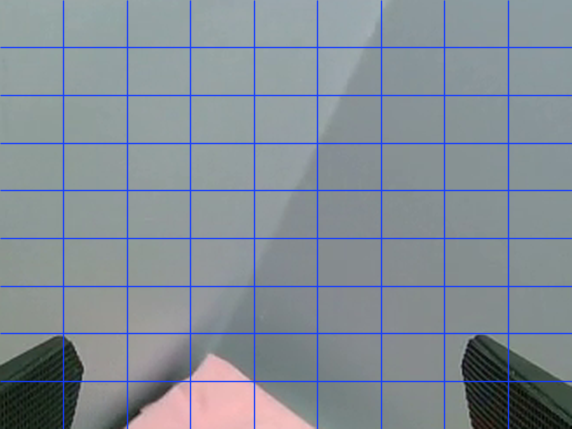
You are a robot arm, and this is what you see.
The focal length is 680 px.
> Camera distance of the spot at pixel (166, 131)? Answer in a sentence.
It's about 53.6 centimeters away.
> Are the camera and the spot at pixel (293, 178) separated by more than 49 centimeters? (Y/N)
Y.
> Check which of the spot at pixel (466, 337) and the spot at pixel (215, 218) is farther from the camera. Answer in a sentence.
The spot at pixel (466, 337) is farther.
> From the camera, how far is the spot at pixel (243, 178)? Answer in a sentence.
Its depth is about 71.2 centimeters.
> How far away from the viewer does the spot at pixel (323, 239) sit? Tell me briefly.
Roughly 87.9 centimeters from the viewpoint.
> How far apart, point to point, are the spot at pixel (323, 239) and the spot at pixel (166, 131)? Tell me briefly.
About 38.3 centimeters.
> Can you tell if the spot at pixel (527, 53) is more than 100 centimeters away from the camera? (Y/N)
N.
